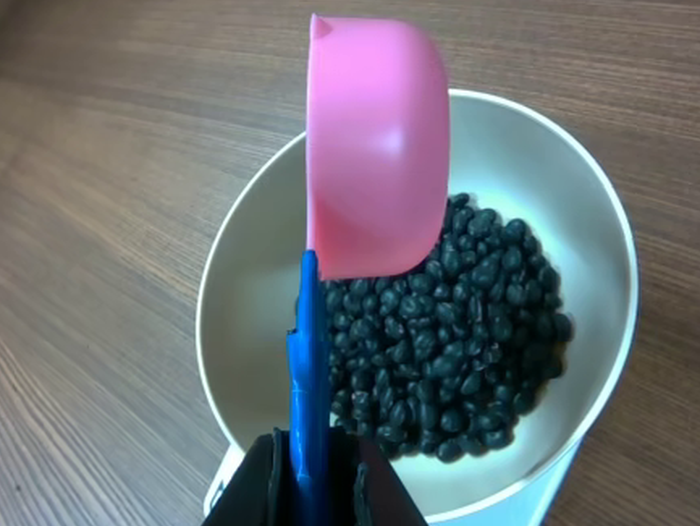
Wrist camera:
dist the white bowl @ <230, 287> to the pink scoop @ <374, 141>? No need to be exact. Reply in plain English.
Answer: Measured point to point, the white bowl @ <230, 287> and the pink scoop @ <374, 141> are 0.14 metres apart.
Is it the case that the white bowl @ <230, 287> lies farther from the camera than the pink scoop @ <374, 141>? Return a boolean.
Answer: True
So how far away from us is point <201, 494> in this picture? No need to be exact. Reply in plain English.
Answer: The distance between the lens and point <201, 494> is 0.31 metres.
Estimate the distance that separates point <362, 195> and point <691, 275>. No need to be exact. Reply in plain English.
Answer: Going straight from point <362, 195> to point <691, 275> covers 0.20 metres.
Work out how far point <632, 316> is from the camera's viewpoint. No need to be exact. Reply in plain English.
Answer: The range from the camera to point <632, 316> is 0.16 metres.
